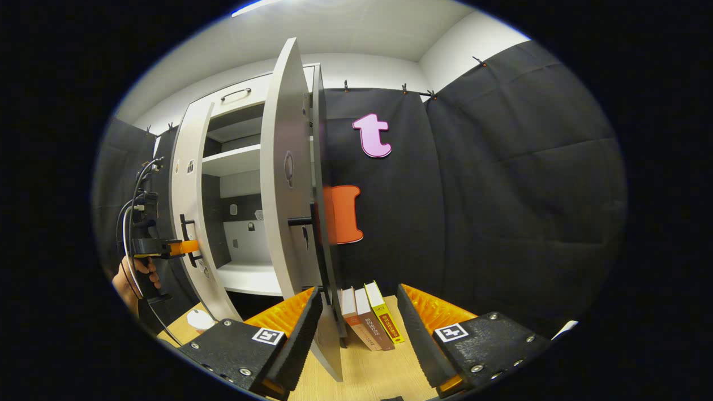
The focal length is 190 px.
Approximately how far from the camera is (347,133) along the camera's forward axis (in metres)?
0.941

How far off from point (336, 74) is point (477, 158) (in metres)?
1.151

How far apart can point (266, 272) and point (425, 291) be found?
0.875m

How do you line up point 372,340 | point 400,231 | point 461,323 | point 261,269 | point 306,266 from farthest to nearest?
point 400,231 > point 261,269 > point 372,340 > point 306,266 > point 461,323

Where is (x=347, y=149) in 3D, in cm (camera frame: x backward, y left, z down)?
(-93.6, 5.0, -31.4)

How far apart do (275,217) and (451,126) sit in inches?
40.73

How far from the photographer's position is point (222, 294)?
1.307 feet

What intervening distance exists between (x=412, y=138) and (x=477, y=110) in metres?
0.433

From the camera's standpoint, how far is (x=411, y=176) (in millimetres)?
940

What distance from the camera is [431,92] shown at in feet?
3.262

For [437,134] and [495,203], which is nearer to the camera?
[495,203]

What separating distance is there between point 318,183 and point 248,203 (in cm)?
47.5

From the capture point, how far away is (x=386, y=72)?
108.1 cm

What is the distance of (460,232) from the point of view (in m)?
0.828

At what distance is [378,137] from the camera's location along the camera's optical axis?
95.0 cm

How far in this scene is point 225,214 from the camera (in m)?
0.695

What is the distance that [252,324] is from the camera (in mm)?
70

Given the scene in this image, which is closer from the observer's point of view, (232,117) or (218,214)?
(232,117)

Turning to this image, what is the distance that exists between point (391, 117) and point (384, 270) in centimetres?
100.5

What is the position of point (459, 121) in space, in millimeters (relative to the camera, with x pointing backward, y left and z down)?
(-780, -559, -489)

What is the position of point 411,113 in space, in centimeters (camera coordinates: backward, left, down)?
(-97.7, -34.0, -61.7)

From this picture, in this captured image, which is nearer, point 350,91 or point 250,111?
point 250,111

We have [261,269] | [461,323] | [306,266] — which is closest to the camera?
[461,323]
